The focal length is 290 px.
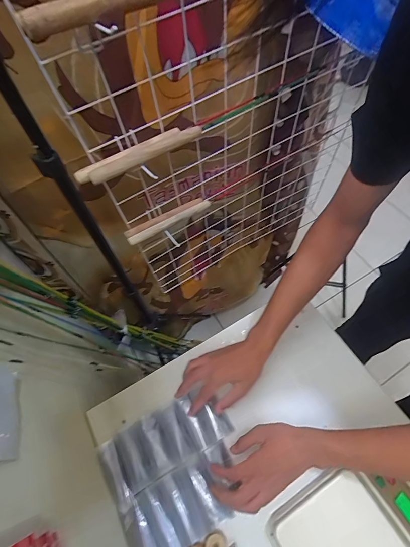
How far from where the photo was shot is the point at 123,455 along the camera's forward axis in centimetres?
48.9

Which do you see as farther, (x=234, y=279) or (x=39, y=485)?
(x=234, y=279)

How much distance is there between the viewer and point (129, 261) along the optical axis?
75.2 centimetres

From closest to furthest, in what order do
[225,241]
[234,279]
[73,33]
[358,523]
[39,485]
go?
[73,33] → [358,523] → [39,485] → [225,241] → [234,279]

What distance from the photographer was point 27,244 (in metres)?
0.57

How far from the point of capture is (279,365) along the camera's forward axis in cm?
55.4

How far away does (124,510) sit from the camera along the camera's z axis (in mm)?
457

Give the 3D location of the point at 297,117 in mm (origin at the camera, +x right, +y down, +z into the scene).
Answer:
(191, -324, 599)

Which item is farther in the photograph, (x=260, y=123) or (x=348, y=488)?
(x=260, y=123)

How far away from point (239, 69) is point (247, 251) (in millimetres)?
611

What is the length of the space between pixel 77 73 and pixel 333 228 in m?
0.43

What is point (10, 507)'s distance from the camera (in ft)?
1.43

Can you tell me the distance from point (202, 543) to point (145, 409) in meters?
0.21

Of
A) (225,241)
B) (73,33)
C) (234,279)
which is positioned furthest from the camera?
(234,279)

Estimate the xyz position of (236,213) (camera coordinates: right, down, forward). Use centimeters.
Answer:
(8.5, -16.3, 78.2)

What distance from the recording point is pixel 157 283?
87.6cm

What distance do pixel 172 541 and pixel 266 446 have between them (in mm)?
208

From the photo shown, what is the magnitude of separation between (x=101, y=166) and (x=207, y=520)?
554 mm

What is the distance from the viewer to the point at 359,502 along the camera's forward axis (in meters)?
0.43

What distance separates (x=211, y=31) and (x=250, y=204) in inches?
15.30

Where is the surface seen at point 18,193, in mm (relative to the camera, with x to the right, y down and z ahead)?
(-318, -136, 492)

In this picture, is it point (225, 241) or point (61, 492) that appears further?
point (225, 241)

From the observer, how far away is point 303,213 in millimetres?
1005
